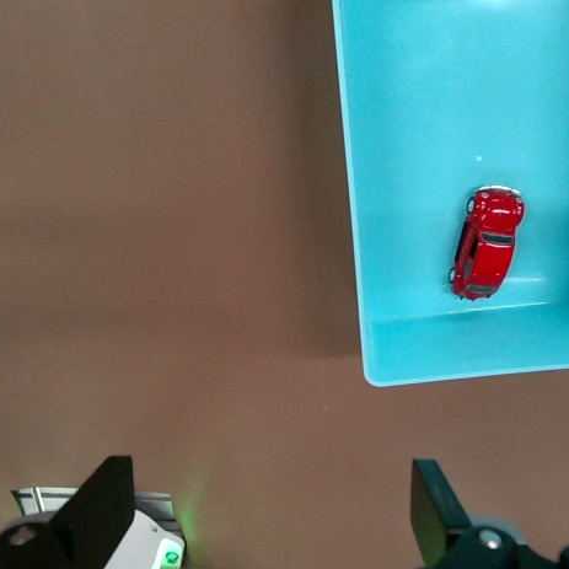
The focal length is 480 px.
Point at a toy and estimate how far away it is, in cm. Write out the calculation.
Position in the image: (494, 208)
Opposite edges: (471, 299), (501, 187)
Apparent span = √((501 − 471)² + (299 − 187)²) = 116 px
True span ≈ 10.6 cm
Depth = focal length × true span / apparent span = 480 × 10.6 / 116 = 43.9 cm
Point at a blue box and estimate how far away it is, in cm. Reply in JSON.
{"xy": [563, 101], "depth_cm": 40.1}
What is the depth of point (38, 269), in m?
0.47
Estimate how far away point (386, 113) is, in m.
0.41
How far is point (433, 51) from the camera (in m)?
0.39
